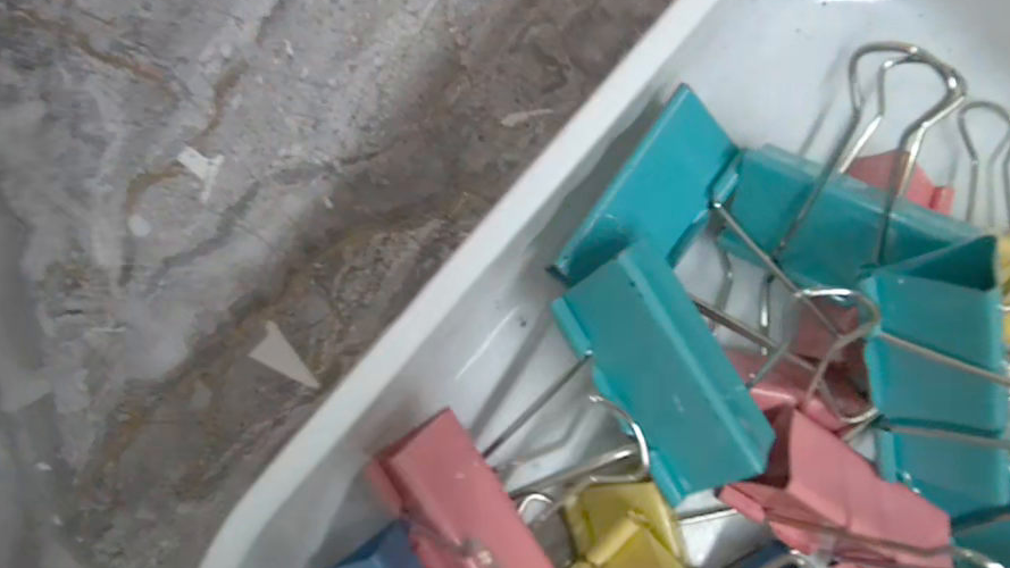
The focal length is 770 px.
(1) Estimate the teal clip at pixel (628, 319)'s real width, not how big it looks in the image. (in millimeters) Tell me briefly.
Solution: Just about 25 millimetres.
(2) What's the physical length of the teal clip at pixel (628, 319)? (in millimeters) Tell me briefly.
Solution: It's about 51 millimetres long.
